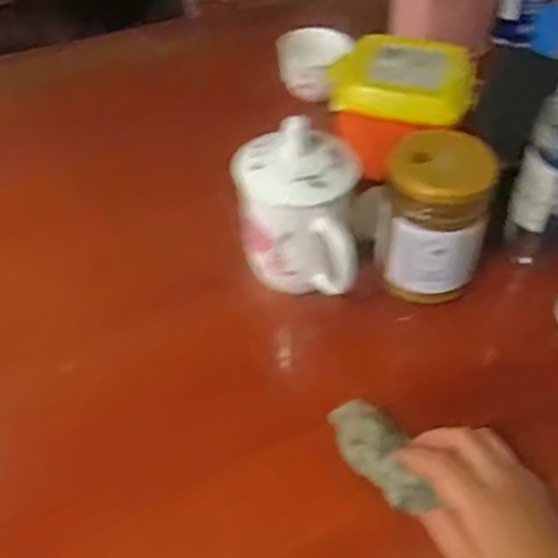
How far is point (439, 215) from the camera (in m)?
0.484
